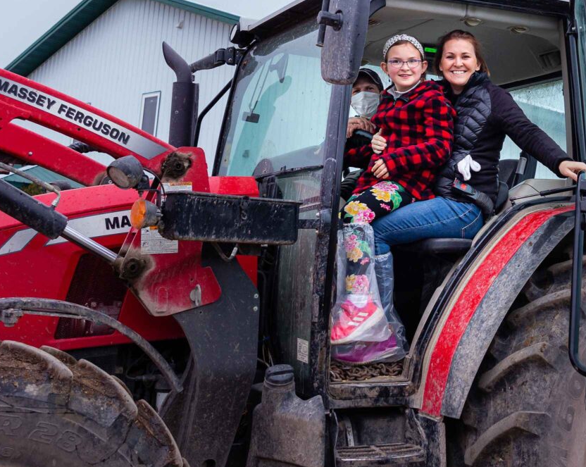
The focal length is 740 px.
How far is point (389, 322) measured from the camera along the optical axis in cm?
284

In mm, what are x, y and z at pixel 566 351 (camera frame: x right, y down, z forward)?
(981, 424, 2647)

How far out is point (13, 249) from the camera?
2.53 metres

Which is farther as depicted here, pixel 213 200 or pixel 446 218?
pixel 446 218

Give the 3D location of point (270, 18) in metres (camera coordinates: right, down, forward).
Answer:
(-0.10, -1.01, 3.46)

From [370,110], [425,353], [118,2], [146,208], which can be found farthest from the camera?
[118,2]

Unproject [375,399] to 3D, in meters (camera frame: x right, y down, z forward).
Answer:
(0.30, 0.60, 2.71)

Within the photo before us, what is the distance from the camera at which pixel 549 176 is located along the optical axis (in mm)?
4023

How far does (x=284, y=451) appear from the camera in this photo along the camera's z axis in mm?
2503

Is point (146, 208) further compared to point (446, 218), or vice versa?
point (446, 218)

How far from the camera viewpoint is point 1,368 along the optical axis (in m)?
2.02

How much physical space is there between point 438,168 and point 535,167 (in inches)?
54.0

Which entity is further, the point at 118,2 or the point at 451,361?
the point at 118,2

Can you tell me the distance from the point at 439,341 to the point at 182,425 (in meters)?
0.97

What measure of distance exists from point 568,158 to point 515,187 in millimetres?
492

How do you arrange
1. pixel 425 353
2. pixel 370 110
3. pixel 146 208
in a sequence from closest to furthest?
1. pixel 146 208
2. pixel 425 353
3. pixel 370 110

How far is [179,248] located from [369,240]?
73cm

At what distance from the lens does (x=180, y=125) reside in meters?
3.59

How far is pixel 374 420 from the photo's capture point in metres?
2.77

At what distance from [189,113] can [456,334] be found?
5.60 feet

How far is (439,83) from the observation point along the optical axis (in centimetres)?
331

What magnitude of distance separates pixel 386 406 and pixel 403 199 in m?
0.82

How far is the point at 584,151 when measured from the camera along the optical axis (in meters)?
3.07
